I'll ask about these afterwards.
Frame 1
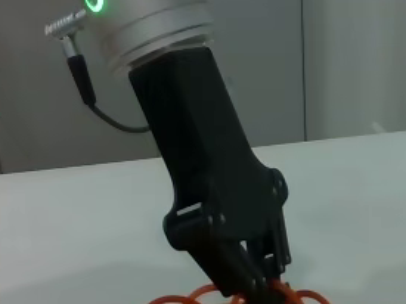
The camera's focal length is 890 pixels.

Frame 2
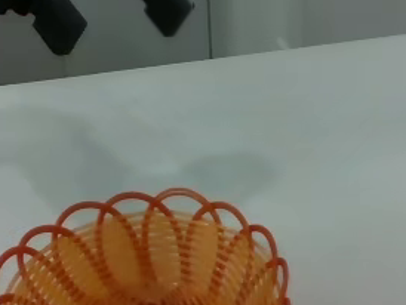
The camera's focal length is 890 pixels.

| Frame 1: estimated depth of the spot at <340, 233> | 634 mm. |
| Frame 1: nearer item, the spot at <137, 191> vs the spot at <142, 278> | The spot at <142, 278>. |
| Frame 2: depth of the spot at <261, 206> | 581 mm. |
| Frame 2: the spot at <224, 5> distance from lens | 1991 mm. |
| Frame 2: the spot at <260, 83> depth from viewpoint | 762 mm. |
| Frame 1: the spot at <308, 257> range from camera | 604 mm. |
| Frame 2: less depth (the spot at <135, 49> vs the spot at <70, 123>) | The spot at <70, 123>. |
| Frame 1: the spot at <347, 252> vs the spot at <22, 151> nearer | The spot at <347, 252>. |
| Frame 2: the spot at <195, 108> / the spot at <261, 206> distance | 159 mm. |
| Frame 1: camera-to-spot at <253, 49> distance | 2081 mm. |
